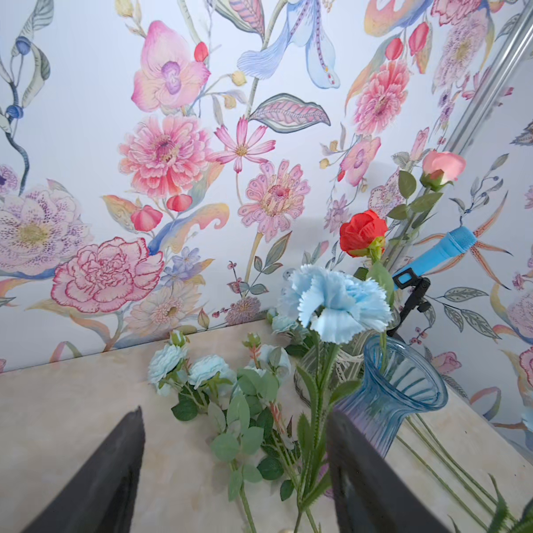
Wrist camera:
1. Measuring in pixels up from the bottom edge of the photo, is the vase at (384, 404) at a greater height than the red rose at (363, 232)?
No.
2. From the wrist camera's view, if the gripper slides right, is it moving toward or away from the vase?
Toward.
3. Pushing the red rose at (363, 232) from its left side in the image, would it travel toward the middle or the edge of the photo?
The edge.
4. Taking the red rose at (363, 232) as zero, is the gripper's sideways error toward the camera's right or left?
Left.
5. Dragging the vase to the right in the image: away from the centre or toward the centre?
Away from the centre.
